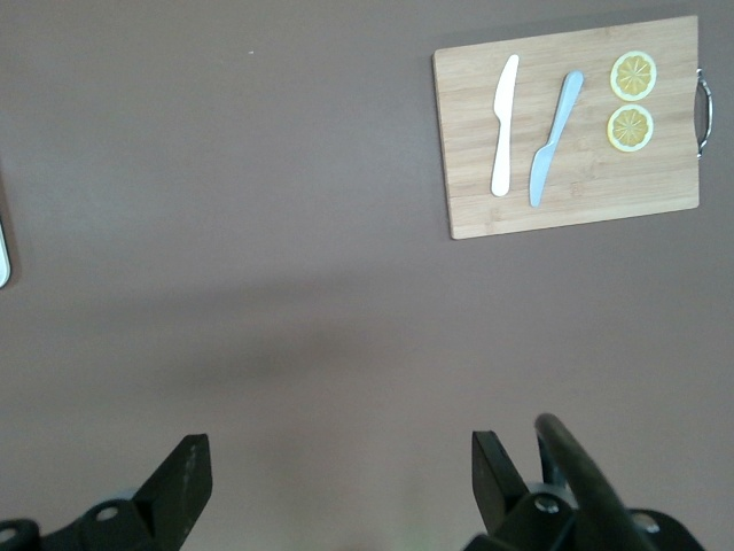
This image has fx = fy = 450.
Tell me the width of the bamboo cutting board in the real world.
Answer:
32.8 cm
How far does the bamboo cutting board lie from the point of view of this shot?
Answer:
56.3 cm
